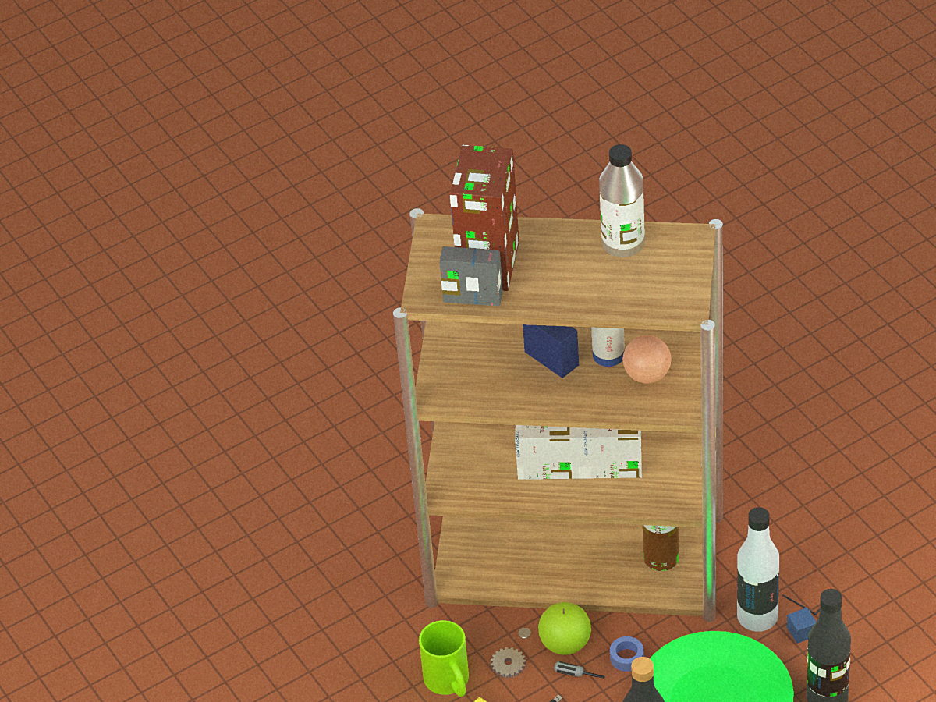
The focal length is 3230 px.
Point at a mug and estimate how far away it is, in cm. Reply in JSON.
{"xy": [444, 657], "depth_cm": 462.2}
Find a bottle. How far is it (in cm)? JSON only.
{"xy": [622, 204], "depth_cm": 430.5}
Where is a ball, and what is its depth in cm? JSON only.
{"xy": [647, 359], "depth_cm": 445.2}
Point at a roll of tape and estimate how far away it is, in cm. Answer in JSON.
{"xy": [624, 645], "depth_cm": 471.6}
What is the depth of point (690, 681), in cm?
467.3
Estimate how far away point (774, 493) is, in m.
4.91
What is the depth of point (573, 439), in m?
4.60
